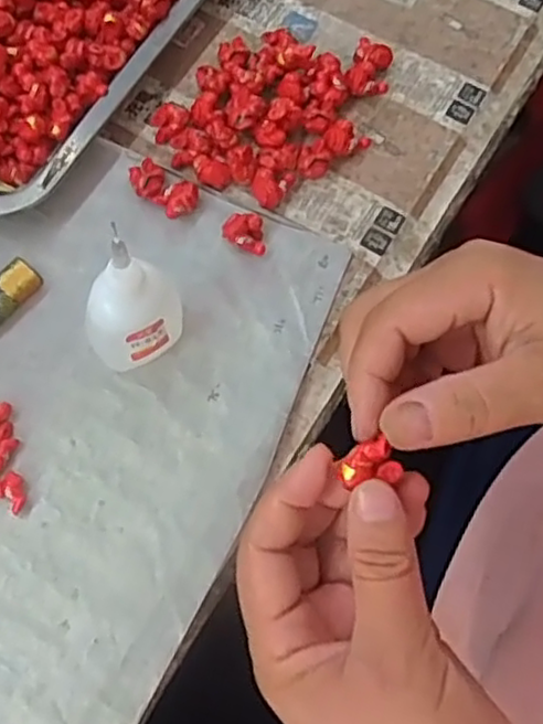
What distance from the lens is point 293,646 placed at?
26.6cm

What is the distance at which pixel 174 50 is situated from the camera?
402 millimetres

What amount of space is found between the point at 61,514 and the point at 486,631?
226 millimetres

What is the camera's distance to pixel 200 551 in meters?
0.315

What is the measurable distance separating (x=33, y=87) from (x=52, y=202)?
62 millimetres

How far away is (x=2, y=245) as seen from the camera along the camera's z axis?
0.351 meters

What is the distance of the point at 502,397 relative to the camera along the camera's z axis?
10.22 inches

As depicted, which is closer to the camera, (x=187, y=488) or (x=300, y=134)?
(x=187, y=488)

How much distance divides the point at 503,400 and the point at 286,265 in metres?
0.139

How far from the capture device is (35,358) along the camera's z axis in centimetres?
33.4

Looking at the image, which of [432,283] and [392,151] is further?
[392,151]

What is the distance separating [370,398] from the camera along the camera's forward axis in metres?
0.270

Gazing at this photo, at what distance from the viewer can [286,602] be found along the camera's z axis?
0.889 ft

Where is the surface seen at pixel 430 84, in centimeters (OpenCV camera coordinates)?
(8.8, -15.9, 40.6)

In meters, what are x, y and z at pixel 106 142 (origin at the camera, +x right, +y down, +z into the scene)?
(-0.092, -0.123, 0.376)

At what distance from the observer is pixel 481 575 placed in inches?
16.34

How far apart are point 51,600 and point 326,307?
182 mm

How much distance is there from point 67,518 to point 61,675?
0.198ft

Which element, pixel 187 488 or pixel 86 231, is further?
pixel 86 231

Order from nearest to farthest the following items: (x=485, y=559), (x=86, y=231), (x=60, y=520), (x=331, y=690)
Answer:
1. (x=331, y=690)
2. (x=60, y=520)
3. (x=86, y=231)
4. (x=485, y=559)

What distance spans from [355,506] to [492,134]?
245 millimetres

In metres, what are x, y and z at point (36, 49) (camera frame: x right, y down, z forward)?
(-0.128, -0.172, 0.358)

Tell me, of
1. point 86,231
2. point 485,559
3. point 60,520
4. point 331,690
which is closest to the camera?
point 331,690
